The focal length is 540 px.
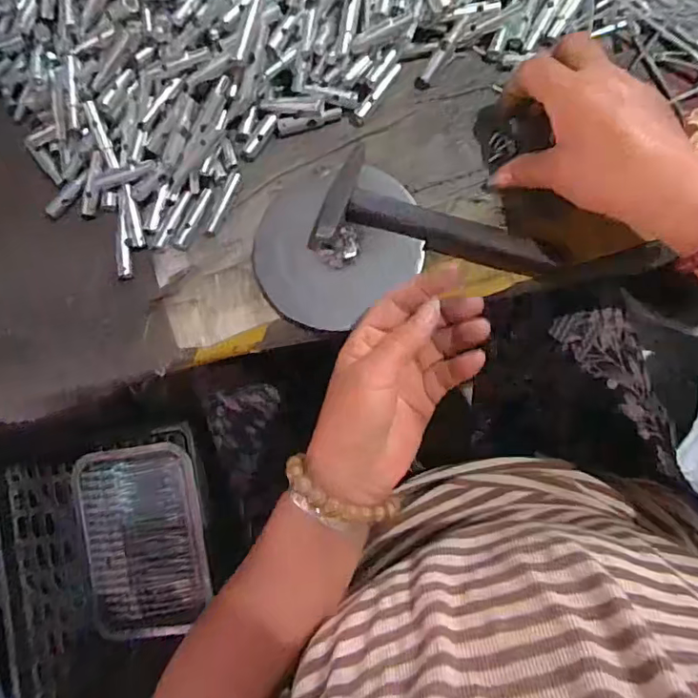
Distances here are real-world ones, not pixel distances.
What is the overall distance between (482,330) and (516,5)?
0.254 metres

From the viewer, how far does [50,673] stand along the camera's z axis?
0.814 m

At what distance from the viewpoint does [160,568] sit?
783 millimetres

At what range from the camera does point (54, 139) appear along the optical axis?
450 mm

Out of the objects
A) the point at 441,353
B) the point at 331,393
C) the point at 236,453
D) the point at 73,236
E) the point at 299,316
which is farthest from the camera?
the point at 236,453

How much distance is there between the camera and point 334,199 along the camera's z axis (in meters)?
0.397

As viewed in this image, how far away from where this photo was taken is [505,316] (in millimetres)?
545

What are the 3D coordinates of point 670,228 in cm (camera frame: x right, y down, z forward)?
(18.2, -6.8, 30.4)

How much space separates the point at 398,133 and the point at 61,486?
72.7 centimetres

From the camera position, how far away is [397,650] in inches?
11.96

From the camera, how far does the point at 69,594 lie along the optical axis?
821 millimetres

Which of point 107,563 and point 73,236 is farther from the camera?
point 107,563

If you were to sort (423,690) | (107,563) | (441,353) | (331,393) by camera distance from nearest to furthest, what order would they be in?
(423,690) < (331,393) < (441,353) < (107,563)

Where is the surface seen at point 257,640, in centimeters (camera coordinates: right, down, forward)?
(-5.7, 18.3, 33.9)

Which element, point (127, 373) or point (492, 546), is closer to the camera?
point (492, 546)

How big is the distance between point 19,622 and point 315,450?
765mm

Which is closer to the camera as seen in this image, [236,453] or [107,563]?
[236,453]

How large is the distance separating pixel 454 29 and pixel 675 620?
1.337 ft

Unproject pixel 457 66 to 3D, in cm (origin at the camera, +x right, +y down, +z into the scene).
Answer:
(8.3, -21.8, 41.5)

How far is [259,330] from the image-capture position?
1.376 feet

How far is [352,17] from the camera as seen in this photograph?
15.37 inches

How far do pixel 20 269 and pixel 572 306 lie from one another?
502 mm

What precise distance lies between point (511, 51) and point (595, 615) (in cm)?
38.5
